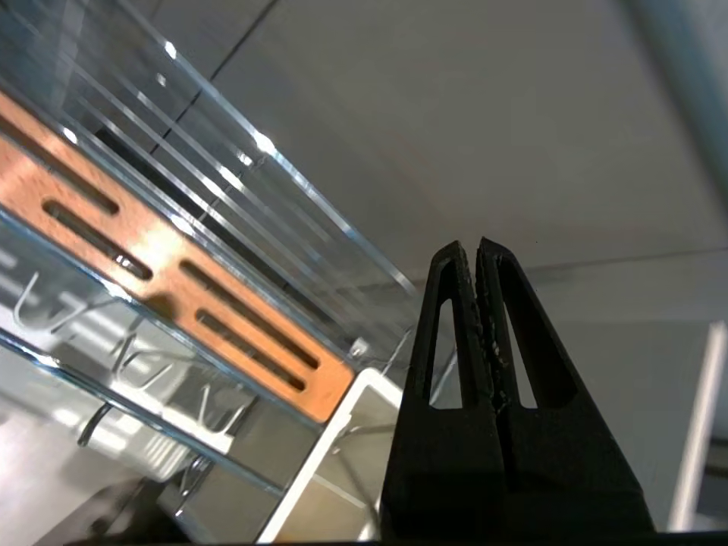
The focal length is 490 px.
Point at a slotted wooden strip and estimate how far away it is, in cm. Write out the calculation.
Location: (5, 175)
Edge pixels: (109, 278), (158, 215)
Span in pixels = √((158 - 109)² + (278 - 215)²) = 80 px
Physical span ≈ 4.3 cm
Distance from the camera = focal length × physical span / span in pixels = 490 × 4.3 / 80 = 26.3 cm
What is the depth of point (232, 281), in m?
0.301
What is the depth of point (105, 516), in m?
0.748
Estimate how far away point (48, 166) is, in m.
0.256
